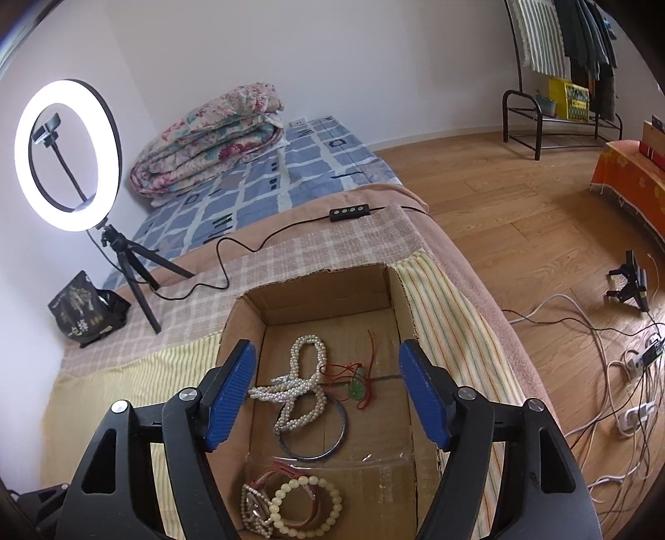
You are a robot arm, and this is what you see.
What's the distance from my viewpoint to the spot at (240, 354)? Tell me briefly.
About 9.6 centimetres.

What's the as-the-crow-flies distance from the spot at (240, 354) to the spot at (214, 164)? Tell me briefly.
Somewhere around 106.6 centimetres.

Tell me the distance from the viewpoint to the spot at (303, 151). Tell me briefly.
It's 84.0 centimetres away.

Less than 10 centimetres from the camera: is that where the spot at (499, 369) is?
Nope

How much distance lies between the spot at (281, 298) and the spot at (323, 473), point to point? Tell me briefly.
About 18.0 centimetres.

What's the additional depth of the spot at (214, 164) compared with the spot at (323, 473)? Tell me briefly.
75.9 centimetres.

